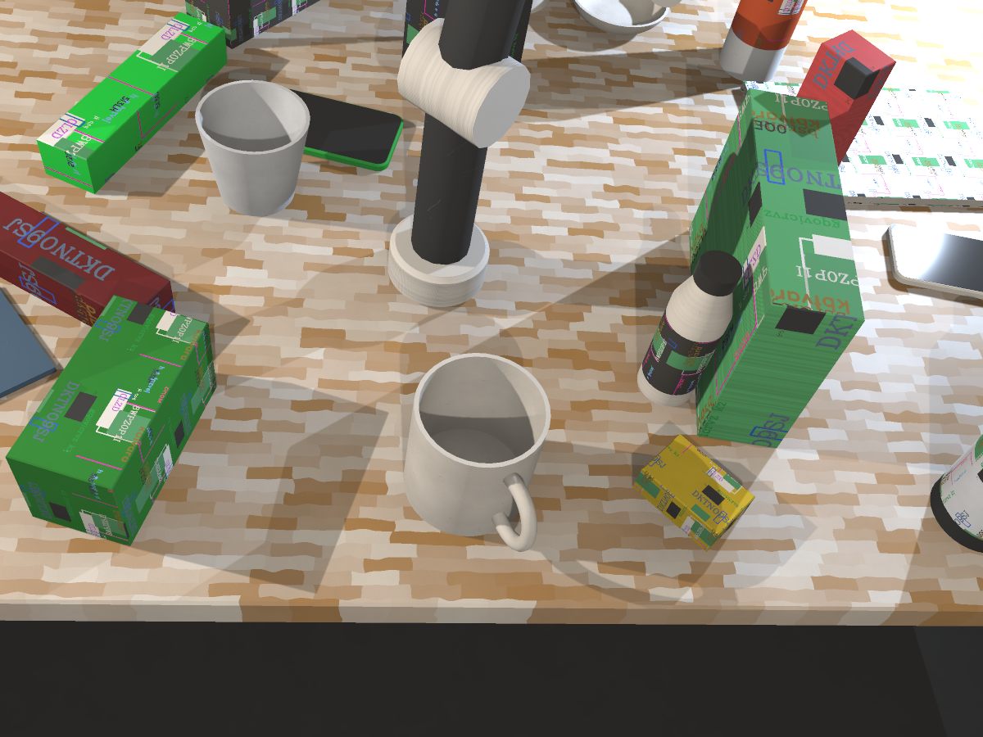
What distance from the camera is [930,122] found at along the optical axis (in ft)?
3.331

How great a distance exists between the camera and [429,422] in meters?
0.699

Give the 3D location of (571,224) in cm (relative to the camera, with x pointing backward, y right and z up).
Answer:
(-87.1, 6.9, 12.3)

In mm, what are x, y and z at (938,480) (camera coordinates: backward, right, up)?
(-756, 333, -83)

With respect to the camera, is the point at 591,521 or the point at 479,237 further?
the point at 479,237

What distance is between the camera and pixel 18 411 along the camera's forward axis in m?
0.688

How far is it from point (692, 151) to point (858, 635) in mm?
1081

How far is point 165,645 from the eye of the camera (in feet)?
5.011

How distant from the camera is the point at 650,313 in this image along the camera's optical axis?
2.700 feet

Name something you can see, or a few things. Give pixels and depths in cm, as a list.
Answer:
- box [133,103]: 82.8 cm

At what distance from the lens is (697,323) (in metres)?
0.693

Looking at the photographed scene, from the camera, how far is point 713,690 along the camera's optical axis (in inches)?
63.30

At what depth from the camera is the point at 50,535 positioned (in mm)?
639

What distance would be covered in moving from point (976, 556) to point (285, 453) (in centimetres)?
49.7

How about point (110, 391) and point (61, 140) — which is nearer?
point (110, 391)

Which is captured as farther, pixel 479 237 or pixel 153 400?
pixel 479 237

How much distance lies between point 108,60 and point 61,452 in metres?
0.466

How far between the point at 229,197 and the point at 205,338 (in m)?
0.187
